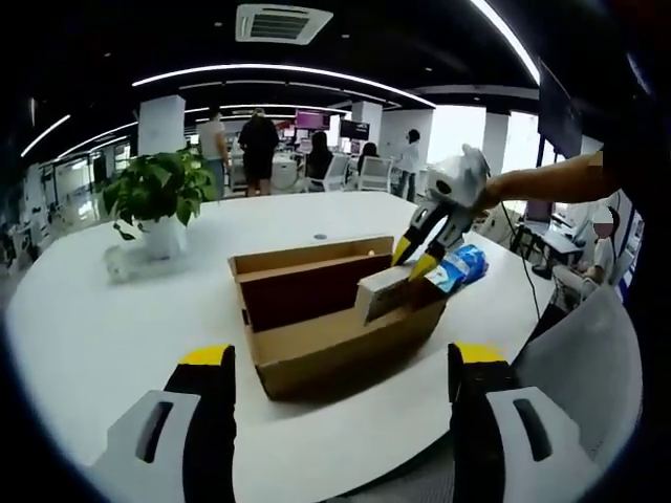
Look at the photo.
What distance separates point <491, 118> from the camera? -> around 3698mm
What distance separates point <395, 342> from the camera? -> around 293mm
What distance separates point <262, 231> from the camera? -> around 701mm
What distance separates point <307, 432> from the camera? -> around 197mm
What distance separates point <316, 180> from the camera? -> around 2703mm
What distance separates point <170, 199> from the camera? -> around 407mm
